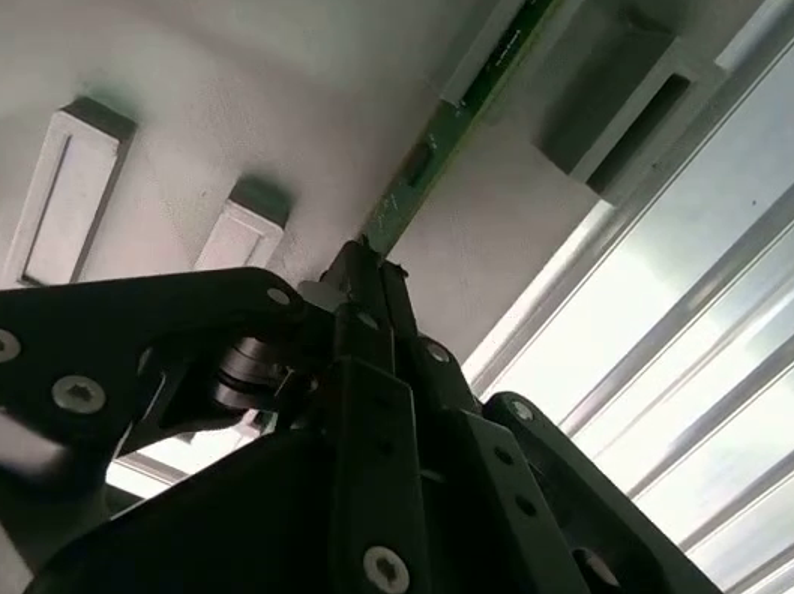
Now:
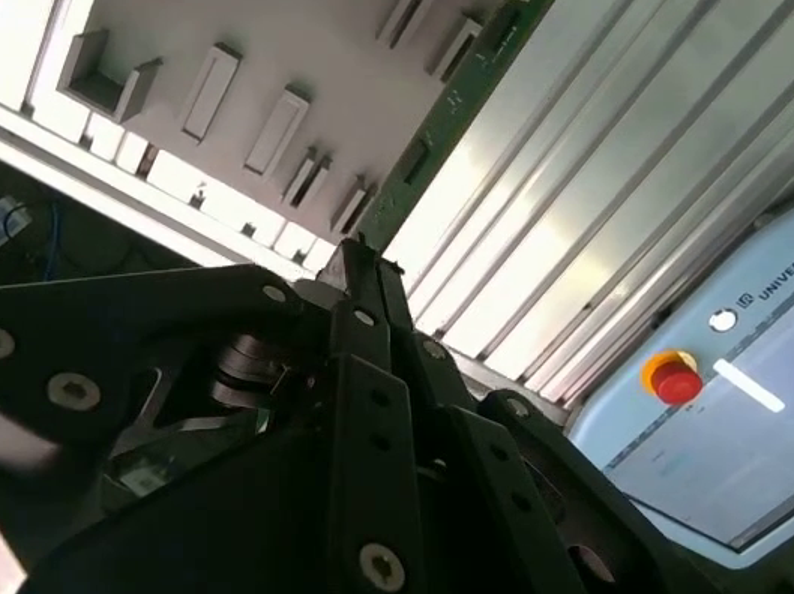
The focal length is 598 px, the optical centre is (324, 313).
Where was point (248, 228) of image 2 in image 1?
hidden
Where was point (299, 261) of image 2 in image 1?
hidden
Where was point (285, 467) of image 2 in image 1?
on the gripper
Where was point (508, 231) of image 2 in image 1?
[668, 431]
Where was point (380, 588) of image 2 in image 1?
on the gripper
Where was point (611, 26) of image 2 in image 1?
out of view
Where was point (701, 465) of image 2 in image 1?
out of view
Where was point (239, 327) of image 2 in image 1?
on the gripper
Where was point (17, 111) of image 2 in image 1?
out of view
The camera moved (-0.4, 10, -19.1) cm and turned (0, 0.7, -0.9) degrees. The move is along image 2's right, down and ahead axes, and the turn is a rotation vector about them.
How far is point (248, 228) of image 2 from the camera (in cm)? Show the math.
Same point in image 1: hidden, so can't triangulate
Estimated depth: about 41.5 cm
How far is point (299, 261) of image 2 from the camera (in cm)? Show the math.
Same point in image 1: hidden, so can't triangulate
Estimated depth: about 42.6 cm
